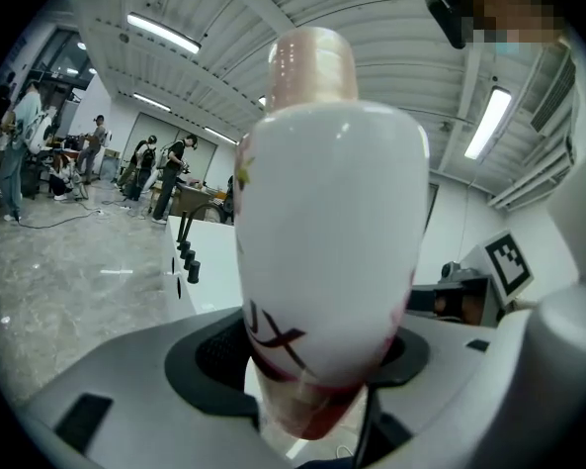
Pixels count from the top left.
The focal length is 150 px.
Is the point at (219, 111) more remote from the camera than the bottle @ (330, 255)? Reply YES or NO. YES
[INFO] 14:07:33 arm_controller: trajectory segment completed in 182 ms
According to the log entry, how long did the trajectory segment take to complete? 182 ms
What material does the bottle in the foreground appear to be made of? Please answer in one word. Plastic
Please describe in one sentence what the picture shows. A white bottle with a shiny pinkish cap is held upright close to the camera by a gripper, with several people standing in a large, brightly lit indoor space behind it.
